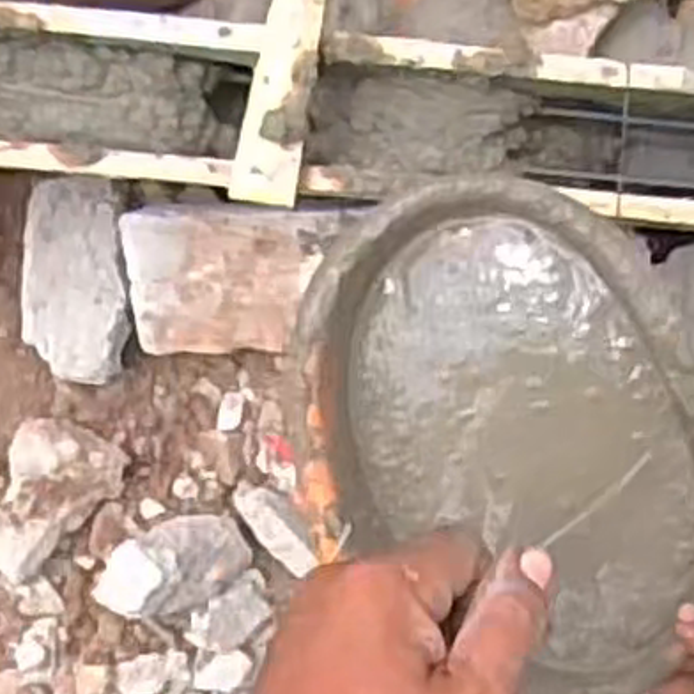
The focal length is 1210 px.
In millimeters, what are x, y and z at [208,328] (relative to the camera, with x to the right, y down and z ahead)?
(-108, -14, 961)

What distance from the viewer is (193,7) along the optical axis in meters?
0.964

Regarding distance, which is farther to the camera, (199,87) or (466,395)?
(199,87)

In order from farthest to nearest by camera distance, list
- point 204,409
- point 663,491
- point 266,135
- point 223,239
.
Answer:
1. point 204,409
2. point 223,239
3. point 266,135
4. point 663,491

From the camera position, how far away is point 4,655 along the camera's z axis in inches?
40.30

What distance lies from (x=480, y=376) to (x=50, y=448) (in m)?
0.443

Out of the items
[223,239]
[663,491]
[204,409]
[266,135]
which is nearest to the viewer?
[663,491]

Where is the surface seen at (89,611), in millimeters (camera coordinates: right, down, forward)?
(-212, 219, 1018)

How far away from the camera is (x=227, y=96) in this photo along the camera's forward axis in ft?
2.868

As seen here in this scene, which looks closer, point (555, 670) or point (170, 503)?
point (555, 670)

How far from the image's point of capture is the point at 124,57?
2.759 feet

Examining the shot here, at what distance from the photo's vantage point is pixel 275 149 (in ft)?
2.640

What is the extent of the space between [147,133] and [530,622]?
547 millimetres

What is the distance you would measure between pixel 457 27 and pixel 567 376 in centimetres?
45.9

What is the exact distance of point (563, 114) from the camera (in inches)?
35.80

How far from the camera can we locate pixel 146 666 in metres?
1.039

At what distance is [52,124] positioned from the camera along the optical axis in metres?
0.848

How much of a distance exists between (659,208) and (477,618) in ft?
1.675

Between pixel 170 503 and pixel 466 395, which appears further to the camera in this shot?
pixel 170 503

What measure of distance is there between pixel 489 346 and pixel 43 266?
18.60 inches

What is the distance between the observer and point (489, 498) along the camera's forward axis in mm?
643

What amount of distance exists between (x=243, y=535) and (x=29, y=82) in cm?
40.2

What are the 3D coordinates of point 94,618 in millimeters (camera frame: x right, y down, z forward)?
(-208, 225, 1020)
